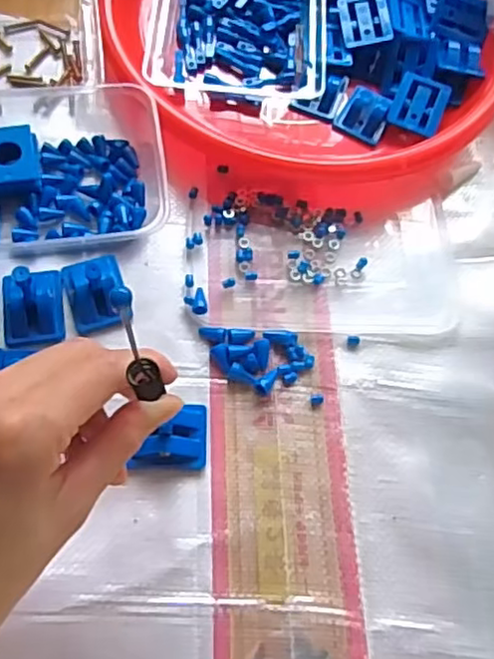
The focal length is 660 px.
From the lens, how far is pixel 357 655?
0.339 meters

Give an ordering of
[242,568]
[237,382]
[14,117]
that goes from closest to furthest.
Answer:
1. [242,568]
2. [237,382]
3. [14,117]

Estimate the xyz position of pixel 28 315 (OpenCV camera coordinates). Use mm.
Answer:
(-126, -9, 374)

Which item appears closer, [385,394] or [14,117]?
[385,394]

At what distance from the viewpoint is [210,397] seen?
38.1 centimetres

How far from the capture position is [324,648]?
33.8cm

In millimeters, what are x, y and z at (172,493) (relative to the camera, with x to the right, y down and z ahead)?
(-40, 84, 358)

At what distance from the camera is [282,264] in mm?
415

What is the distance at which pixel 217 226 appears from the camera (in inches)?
16.44

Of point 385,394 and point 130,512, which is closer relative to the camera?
point 130,512

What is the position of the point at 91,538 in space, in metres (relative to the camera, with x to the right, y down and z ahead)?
(-0.079, 0.104, 0.344)

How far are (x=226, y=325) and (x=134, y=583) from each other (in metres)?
0.145

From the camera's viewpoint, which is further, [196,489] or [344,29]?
[344,29]

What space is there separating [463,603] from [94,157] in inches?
13.18

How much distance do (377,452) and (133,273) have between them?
17.7 centimetres

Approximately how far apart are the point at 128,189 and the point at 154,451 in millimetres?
167

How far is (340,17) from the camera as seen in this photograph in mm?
470

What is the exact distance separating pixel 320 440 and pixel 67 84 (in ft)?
0.979

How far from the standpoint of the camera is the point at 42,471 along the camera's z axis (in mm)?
225

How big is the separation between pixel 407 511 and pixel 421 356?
0.090 metres

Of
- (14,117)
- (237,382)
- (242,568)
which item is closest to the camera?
(242,568)

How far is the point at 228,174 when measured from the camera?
1.420 feet

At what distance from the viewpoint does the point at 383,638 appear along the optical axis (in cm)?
34.4
